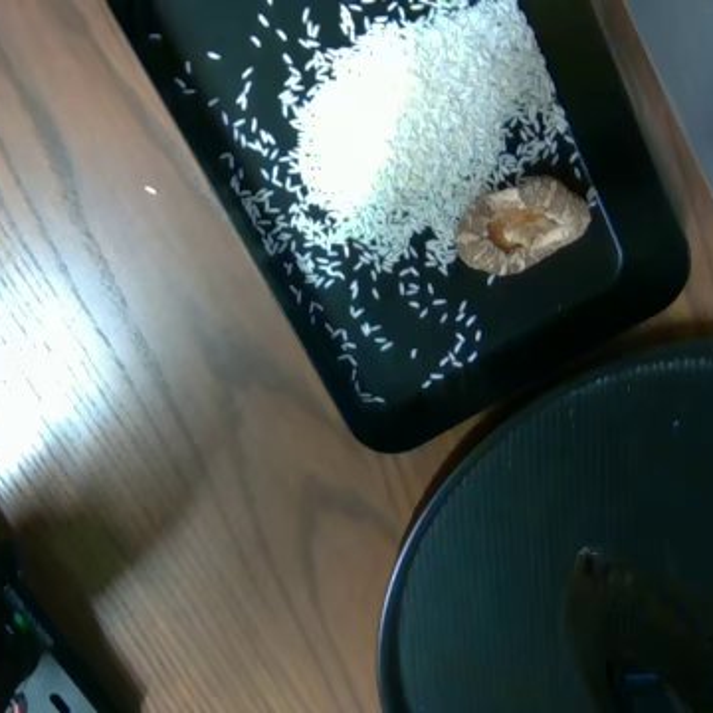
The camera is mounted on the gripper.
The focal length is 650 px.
### How big is the gap between the gripper tips and the pebbled round black tray @ (696, 464)? Roughly is fine. Say it as you would aloud.
thirty-eight centimetres

